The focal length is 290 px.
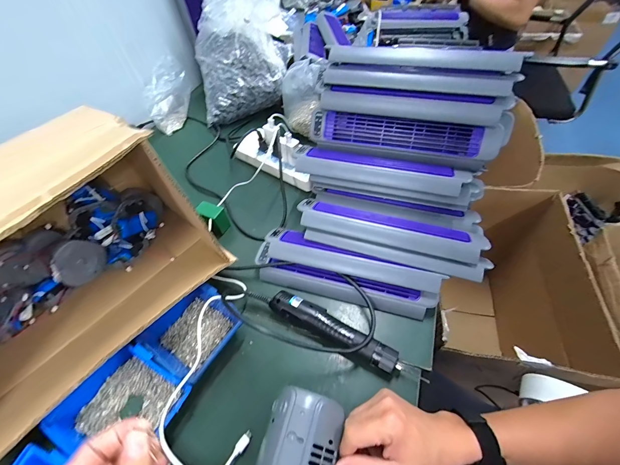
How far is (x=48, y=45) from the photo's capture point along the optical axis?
0.68 m

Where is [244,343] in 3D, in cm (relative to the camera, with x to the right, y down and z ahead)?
(-10.0, 17.1, 44.3)

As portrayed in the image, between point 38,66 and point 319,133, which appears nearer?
point 319,133

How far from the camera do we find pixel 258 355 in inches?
17.18

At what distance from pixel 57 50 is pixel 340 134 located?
73.0 cm

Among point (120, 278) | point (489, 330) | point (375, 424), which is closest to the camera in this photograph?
point (375, 424)

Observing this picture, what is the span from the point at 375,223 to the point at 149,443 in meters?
0.38

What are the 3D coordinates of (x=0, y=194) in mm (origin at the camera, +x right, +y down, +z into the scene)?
(-376, -47, 350)

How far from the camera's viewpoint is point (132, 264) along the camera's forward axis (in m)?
0.50

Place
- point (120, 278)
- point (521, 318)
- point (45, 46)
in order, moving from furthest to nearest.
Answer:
1. point (521, 318)
2. point (45, 46)
3. point (120, 278)

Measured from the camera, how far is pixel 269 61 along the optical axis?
735 millimetres

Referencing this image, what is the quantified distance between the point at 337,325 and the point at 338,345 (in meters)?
0.03

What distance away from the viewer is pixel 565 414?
1.089ft

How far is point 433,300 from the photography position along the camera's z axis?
42.8cm

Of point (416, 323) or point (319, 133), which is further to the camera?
point (319, 133)

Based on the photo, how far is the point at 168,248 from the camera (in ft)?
1.67

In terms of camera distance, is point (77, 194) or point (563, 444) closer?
point (563, 444)

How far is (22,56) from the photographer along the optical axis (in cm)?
66.5

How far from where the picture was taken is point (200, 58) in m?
0.79

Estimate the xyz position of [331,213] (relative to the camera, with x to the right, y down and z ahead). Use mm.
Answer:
(36, -32, 478)

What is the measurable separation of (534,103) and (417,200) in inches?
53.98

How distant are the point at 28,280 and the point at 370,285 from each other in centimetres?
57.3

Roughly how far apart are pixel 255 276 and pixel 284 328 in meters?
0.11
